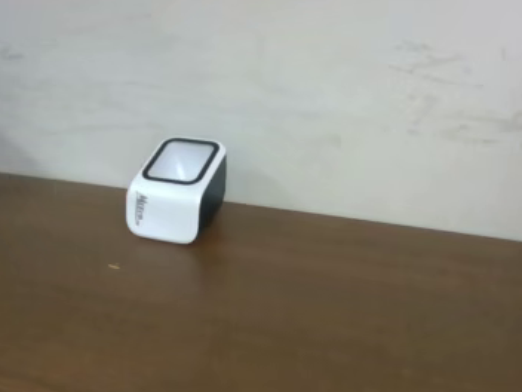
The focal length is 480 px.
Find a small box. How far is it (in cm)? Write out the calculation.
Pixel: (178, 187)
Edge pixels: (130, 182), (223, 196)
Span in pixels = sqrt((223 - 130)**2 + (196 - 182)**2) = 94 px
True span ~ 11.2 cm
Distance from the camera = focal length * true span / span in pixels = 480 * 11.2 / 94 = 57.2 cm
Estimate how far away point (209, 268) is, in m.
0.503
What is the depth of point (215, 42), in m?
0.570
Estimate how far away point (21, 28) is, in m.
0.635
